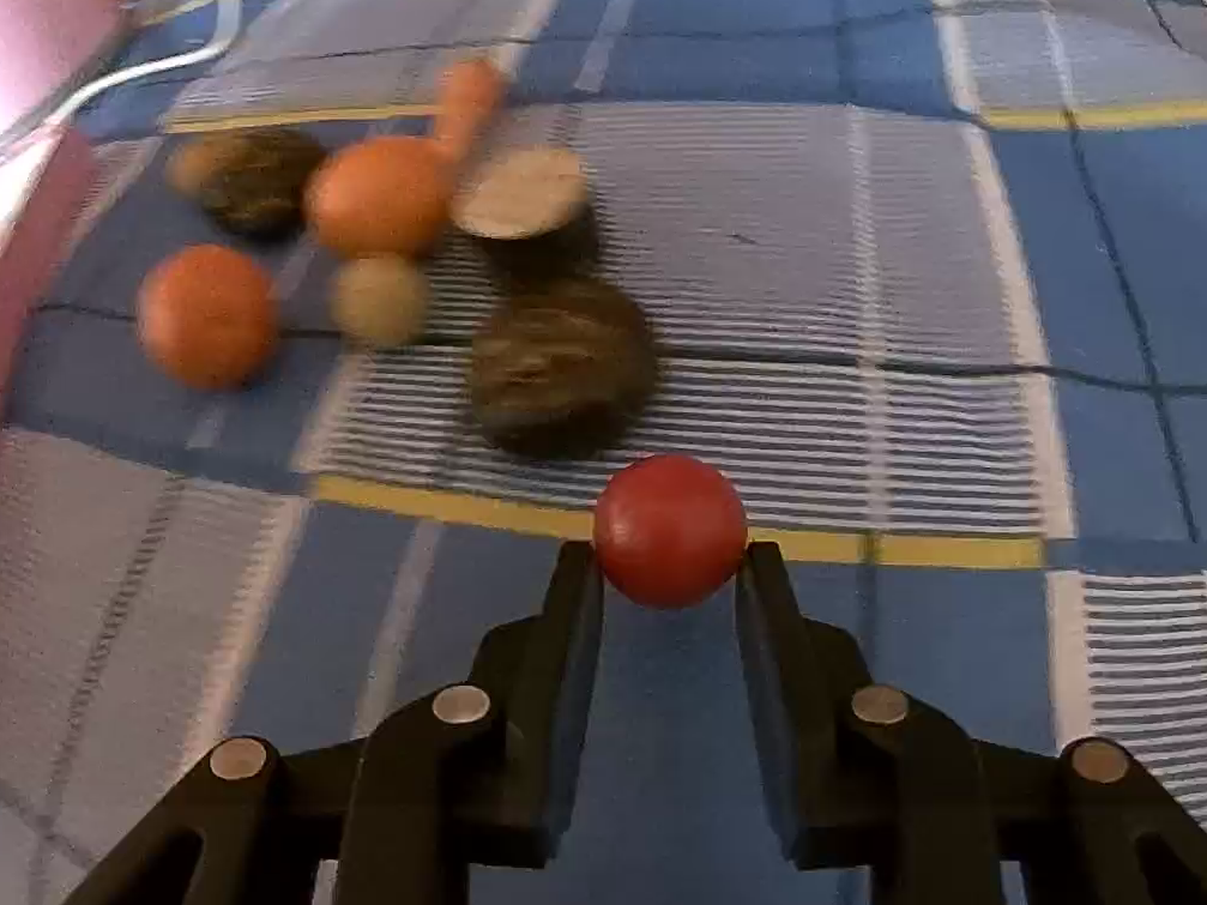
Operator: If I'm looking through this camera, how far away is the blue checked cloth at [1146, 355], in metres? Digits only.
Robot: 0.160
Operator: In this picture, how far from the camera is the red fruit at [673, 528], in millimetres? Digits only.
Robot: 110
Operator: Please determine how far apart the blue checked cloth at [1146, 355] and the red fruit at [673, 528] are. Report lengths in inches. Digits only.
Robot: 5.3
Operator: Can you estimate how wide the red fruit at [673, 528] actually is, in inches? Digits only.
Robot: 1.0
